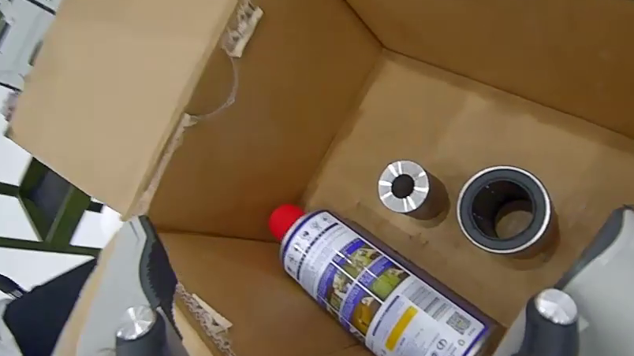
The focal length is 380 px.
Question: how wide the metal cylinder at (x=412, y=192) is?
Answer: roughly 3.6 cm

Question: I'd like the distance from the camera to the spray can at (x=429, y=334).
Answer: roughly 22.9 cm

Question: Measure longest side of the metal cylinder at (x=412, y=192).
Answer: roughly 5.7 cm

